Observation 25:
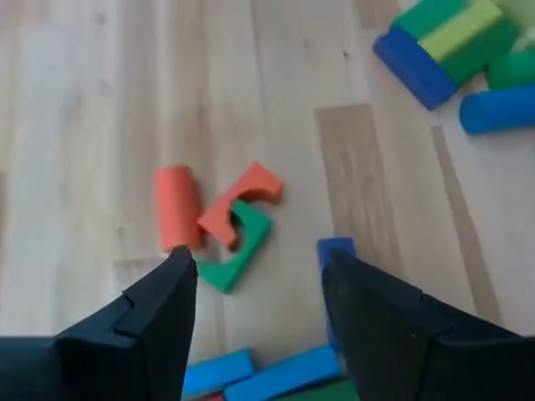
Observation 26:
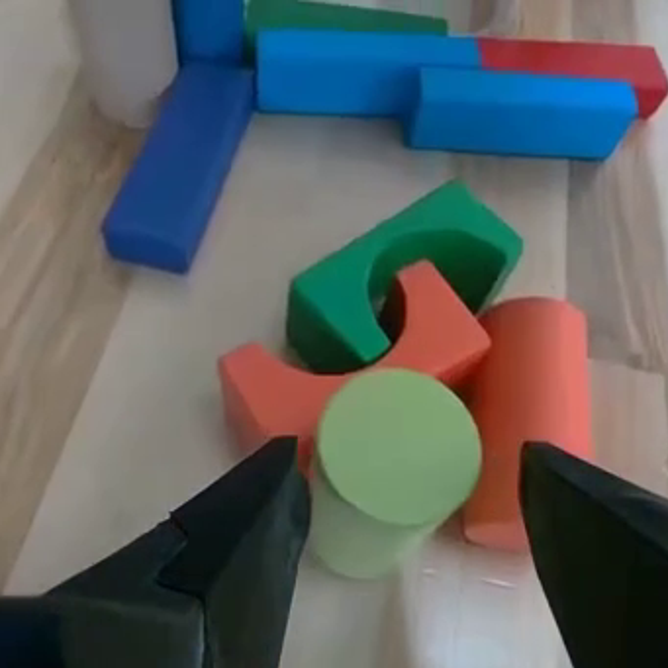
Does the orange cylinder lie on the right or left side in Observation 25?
Left
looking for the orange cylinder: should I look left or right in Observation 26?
Right
